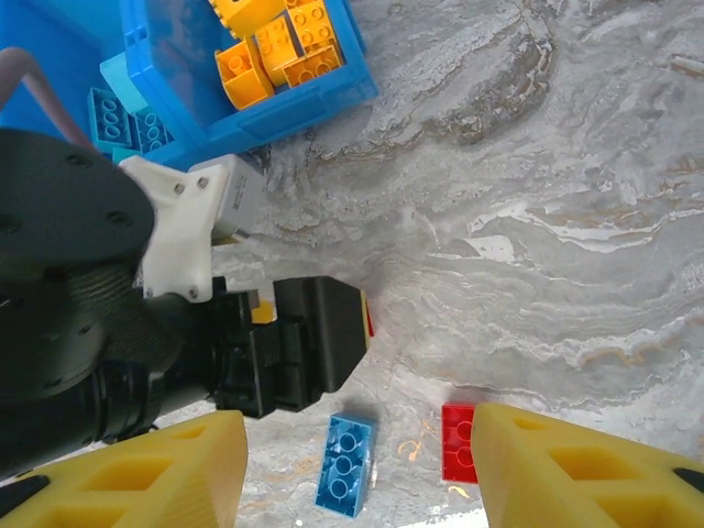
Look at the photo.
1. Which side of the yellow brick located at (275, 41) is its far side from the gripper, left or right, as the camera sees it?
left
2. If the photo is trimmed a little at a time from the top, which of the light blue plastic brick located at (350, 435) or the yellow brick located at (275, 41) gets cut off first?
the yellow brick
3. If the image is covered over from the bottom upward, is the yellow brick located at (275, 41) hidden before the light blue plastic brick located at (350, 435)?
no
